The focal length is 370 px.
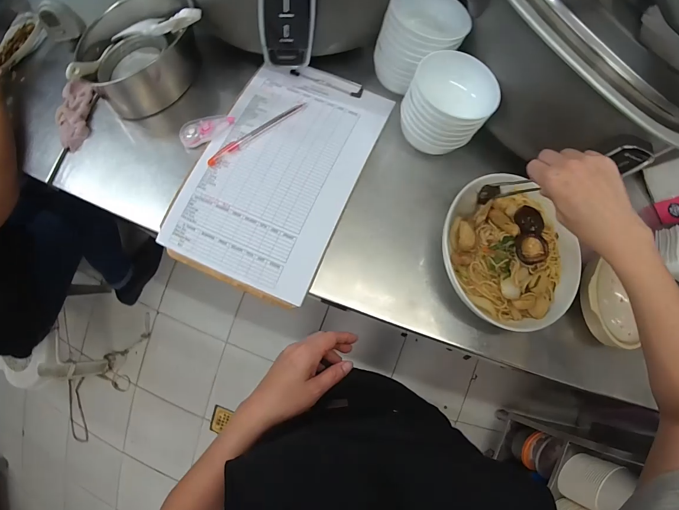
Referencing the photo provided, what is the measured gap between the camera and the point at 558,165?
0.27 m

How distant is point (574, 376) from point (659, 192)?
0.42m

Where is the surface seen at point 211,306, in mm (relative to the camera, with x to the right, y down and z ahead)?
(-454, 172, 1216)

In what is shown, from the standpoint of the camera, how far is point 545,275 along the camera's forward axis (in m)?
0.42

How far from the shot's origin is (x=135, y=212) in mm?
446

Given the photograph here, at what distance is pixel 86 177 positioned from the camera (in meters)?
0.46

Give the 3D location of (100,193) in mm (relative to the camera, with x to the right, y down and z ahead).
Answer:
(-358, -95, 448)

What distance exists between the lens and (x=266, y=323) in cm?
122.9

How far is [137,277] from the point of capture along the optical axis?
1146mm

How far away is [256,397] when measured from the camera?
1.115 feet

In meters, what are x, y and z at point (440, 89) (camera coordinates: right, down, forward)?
(0.118, -0.206, 0.404)

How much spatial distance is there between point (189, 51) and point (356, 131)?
0.976 feet

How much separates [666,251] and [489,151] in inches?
15.71

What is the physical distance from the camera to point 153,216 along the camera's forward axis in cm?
44.6

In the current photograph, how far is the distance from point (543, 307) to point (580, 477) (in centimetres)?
62.7

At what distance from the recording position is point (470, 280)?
446 millimetres
